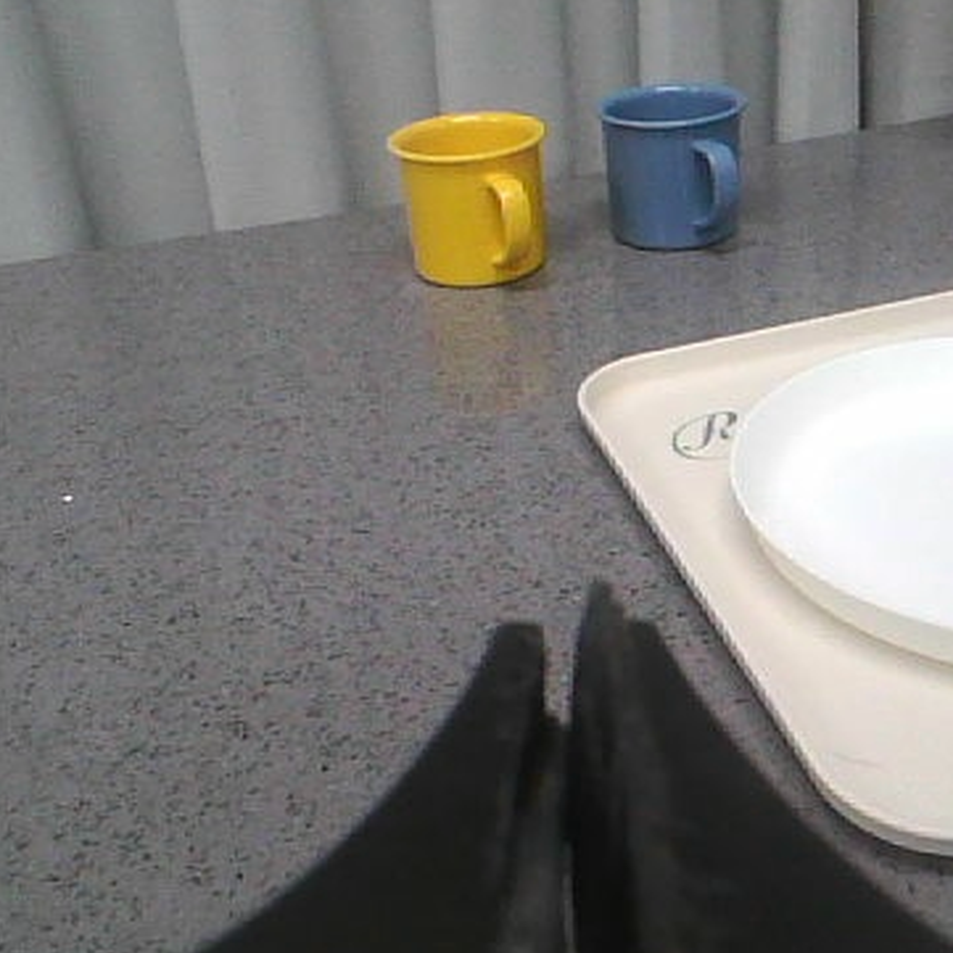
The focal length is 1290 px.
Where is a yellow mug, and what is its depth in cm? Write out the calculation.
Pixel: (471, 162)
Opposite edges: (407, 199), (542, 199)
Size in pixels = 542 − 407 = 135 px
True size ≈ 6.6 cm
Depth = focal length × true size / size in pixels = 1290 × 6.6 / 135 = 63.1 cm
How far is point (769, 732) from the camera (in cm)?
34.2
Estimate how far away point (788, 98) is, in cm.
81.1
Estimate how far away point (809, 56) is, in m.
0.80
